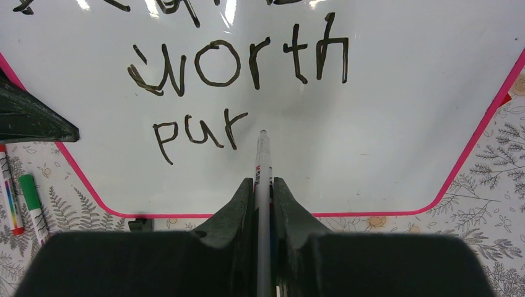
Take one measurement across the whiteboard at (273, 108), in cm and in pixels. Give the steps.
Physical span: about 33.5 cm
Edges: (52, 108), (494, 108)
Span in pixels = 494 - 52 = 442 px
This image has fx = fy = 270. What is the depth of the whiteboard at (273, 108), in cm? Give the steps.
Distance from the camera = focal length * physical span / span in pixels = 270 * 33.5 / 442 = 20.5 cm
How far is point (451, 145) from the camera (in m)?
0.221
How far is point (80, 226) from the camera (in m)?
0.314
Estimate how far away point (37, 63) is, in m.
0.181
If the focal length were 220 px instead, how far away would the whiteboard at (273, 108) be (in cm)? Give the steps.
Distance from the camera = focal length * physical span / span in pixels = 220 * 33.5 / 442 = 16.7 cm
